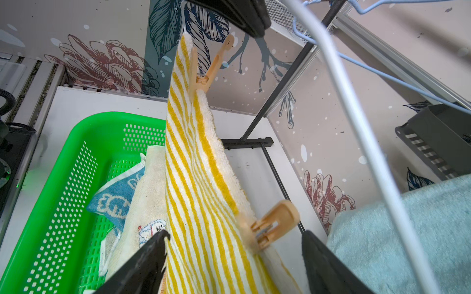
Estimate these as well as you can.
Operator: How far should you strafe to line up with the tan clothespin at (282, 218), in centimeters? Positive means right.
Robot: 2.6
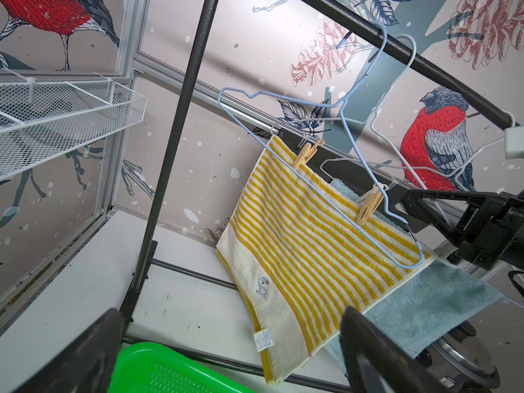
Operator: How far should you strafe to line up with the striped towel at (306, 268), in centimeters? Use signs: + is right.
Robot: 14.8
